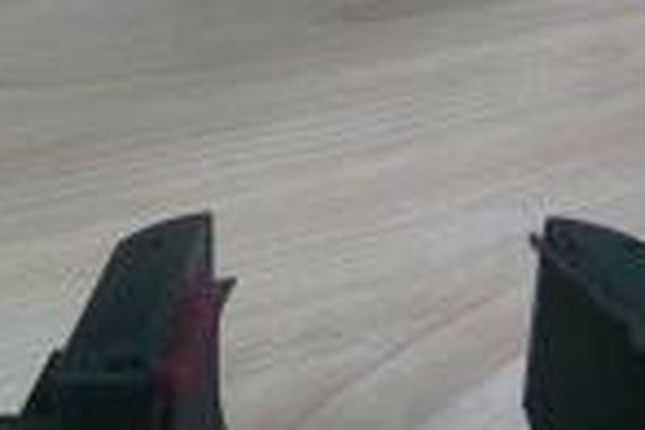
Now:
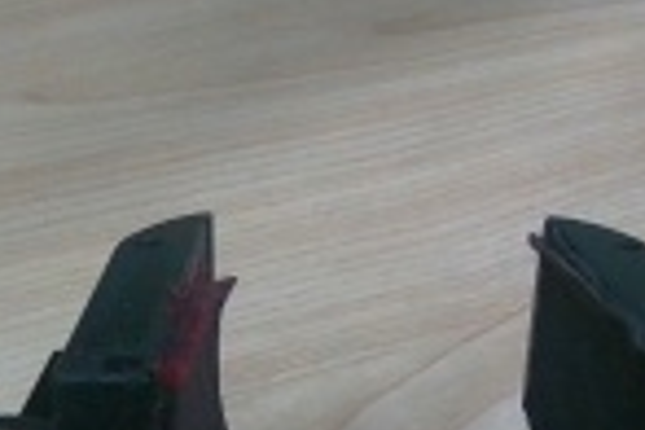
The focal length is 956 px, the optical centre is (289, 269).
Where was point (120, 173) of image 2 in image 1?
[83, 159]
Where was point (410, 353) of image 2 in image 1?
[377, 341]
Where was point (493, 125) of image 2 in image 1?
[459, 113]
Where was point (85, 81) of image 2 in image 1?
[47, 65]
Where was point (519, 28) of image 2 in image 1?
[485, 16]
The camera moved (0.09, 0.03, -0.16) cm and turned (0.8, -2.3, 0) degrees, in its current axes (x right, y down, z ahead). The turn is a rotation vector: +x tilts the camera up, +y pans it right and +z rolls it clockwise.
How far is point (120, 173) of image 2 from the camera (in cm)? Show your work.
Match in image 1: (83, 159)
Lens distortion: small
Without the rotation = (83, 159) rotated by (-0.8, 2.3, 0) degrees = (123, 173)
Shift in x = 123 − 120 = 3 px, too small to triangulate
Depth by eye ≈ 20.7 cm
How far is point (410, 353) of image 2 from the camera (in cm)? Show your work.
Match in image 1: (377, 341)
Lens distortion: small
Without the rotation = (377, 341) rotated by (-0.8, 2.3, 0) degrees = (416, 355)
Shift in x = 416 − 410 = 6 px, too small to triangulate
Depth by eye ≈ 18.1 cm
